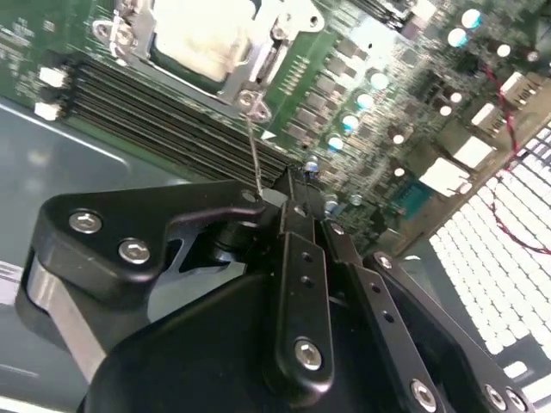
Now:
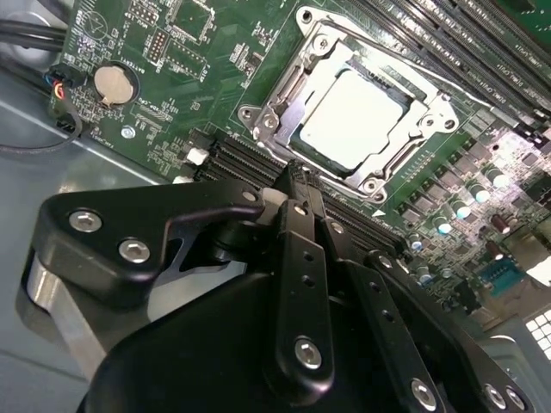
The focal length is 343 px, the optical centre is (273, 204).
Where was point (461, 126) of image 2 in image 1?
[327, 23]
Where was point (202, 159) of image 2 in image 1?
[60, 81]
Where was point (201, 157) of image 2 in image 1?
[58, 78]
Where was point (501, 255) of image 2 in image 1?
[402, 171]
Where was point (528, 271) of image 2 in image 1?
[421, 179]
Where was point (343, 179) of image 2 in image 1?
[216, 95]
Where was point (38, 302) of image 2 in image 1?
on the gripper
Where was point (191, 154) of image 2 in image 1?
[44, 74]
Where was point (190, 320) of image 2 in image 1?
on the gripper
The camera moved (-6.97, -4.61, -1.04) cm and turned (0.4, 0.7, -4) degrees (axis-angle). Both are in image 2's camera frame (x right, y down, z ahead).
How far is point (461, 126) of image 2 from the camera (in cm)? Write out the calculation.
Match in image 1: (327, 23)
Lens distortion: small
Corrected for the turn = (327, 23) rotated by (-0.4, -0.7, 4) degrees = (335, 30)
Shift in x = 335 - 461 = -126 px
Pixels from centre = 335 - 273 = 62 px
Depth = (focal length * move right - pixels from centre * move ahead) / shift = (343 * (-6.97) - 62 * (-1.04)) / (-126) = (-2390.71 - (-64.48)) / (-126) = -2326.23 / (-126) = 18.5 cm
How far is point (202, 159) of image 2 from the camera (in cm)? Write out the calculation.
Match in image 1: (60, 81)
Lens distortion: small
Corrected for the turn = (60, 81) rotated by (-0.4, -0.7, 4) degrees = (64, 68)
Shift in x = 64 - 202 = -138 px
Pixels from centre = 64 - 273 = -209 px
Depth = (focal length * move right - pixels from centre * move ahead) / shift = (343 * (-6.97) - (-209) * (-1.04)) / (-138) = (-2390.71 - 217.36) / (-138) = -2608.07 / (-138) = 18.9 cm
